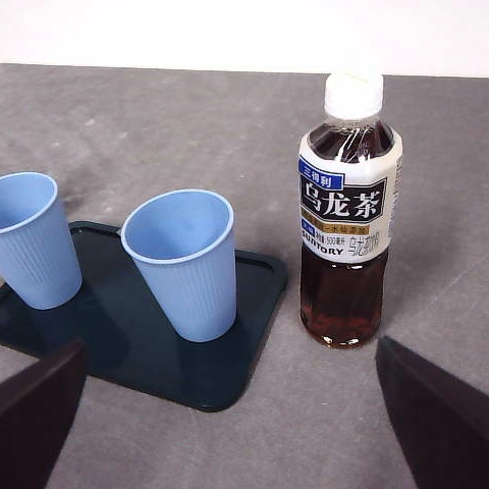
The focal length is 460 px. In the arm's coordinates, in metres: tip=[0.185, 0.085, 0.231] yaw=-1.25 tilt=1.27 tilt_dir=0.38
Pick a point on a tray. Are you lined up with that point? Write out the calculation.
Tray: at (243, 357)
Spot straight below the gripper: below the image
Gap right in the image ≈ -0.026 m
Gap up in the image ≈ 0.151 m
Image right, in the arm's axes = (cos(yaw), sin(yaw)) = (cos(-1.25), sin(-1.25)) = (0.315, -0.949)
Image up, in the arm's axes = (-sin(yaw), cos(yaw)) = (0.949, 0.315)
Move = gap right × image right + gap up × image up = -0.026 × (0.315, -0.949) + 0.151 × (0.949, 0.315) = (0.135, 0.072) m
New position = tip + move = (0.185, 0.085) + (0.135, 0.072) = (0.320, 0.157) m
Length of the move = √(0.135² + 0.072²) = 0.153 m
Lined up (within 0.02 m)? 0.153 ≥ 0.02, so no
